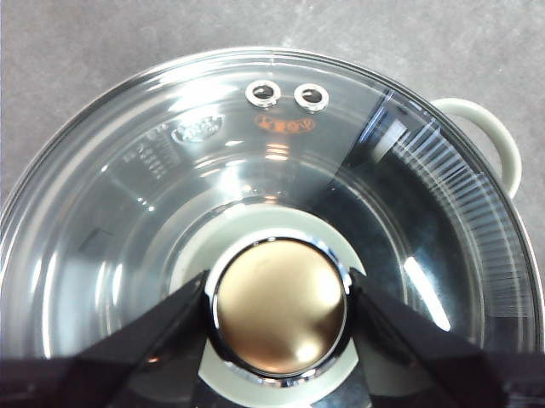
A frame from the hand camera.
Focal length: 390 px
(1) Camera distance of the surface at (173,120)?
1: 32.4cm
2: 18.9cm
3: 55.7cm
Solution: 2
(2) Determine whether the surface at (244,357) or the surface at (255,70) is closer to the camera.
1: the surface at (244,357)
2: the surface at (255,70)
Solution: 1
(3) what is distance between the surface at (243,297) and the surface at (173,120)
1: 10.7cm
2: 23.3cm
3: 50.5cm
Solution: 1
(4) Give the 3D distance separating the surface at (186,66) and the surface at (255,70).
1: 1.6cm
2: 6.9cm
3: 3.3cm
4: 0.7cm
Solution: 3
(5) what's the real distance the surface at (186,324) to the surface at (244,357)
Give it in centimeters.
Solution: 2.0cm
